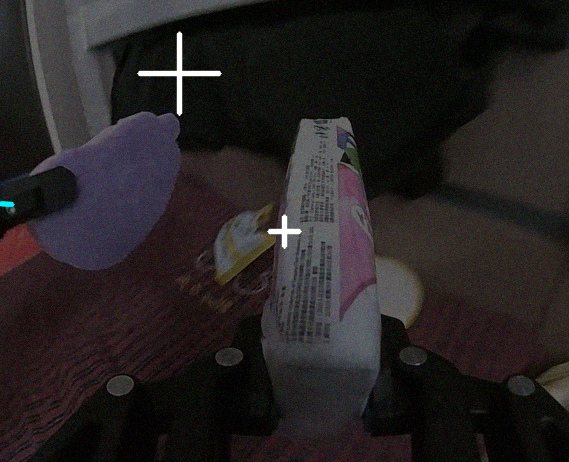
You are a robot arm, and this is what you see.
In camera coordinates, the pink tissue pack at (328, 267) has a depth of 76 mm.
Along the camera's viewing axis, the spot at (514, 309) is 281 mm out.
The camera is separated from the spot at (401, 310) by 312 mm.
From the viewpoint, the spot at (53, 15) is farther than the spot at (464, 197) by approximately 341 mm.
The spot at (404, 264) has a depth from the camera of 355 mm.
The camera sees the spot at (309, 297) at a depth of 72 mm.
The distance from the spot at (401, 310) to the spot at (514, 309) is 111 mm.
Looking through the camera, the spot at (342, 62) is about 260 mm away.
